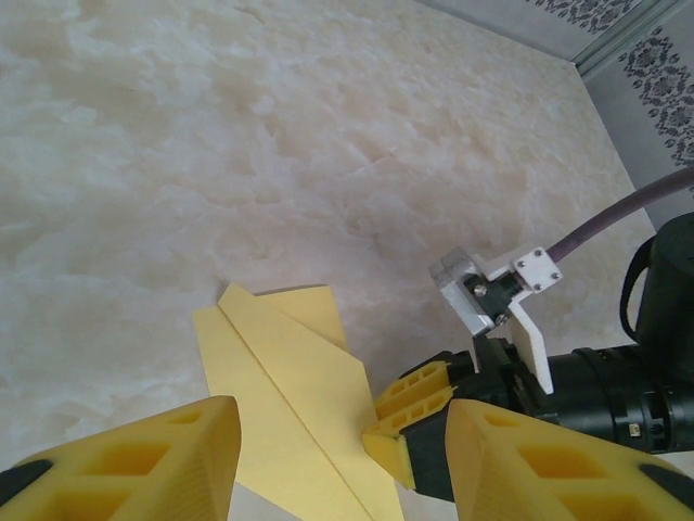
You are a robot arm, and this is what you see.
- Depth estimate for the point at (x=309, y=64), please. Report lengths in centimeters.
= 39.6
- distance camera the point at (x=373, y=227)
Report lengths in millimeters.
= 356
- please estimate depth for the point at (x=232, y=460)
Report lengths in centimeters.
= 9.0
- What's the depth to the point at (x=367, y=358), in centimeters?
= 30.5
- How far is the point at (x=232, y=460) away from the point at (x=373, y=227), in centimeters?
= 28.0
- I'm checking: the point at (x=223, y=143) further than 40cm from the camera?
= No
